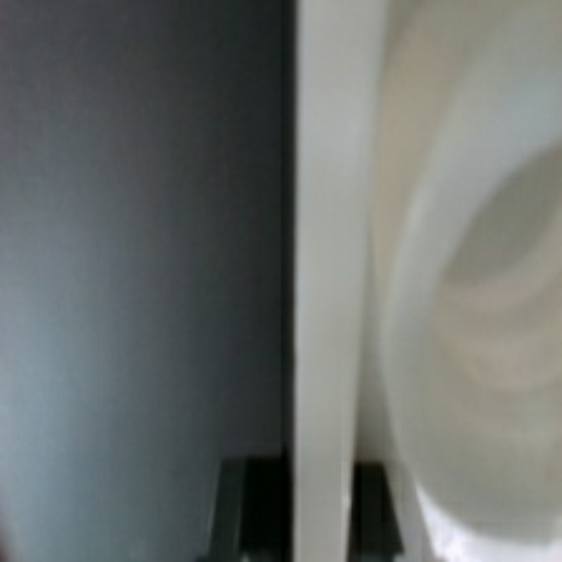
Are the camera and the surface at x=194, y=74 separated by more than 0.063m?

yes

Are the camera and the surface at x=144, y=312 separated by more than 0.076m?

yes

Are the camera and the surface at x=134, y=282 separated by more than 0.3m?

no

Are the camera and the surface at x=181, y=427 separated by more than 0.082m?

yes

